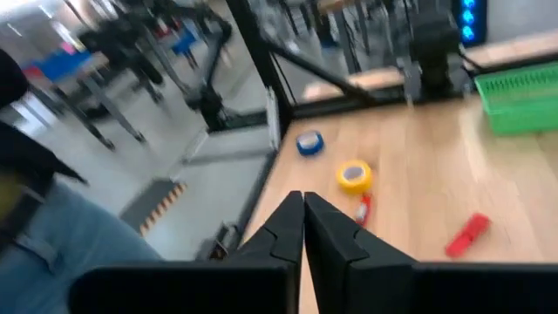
As far as I can tell, the yellow roll near (354,175) is twenty-one inches from the camera.
The blue roll near (308,143) measures two inches across.
Measured from the camera, the stapler near (466,233) is fourteen inches away.
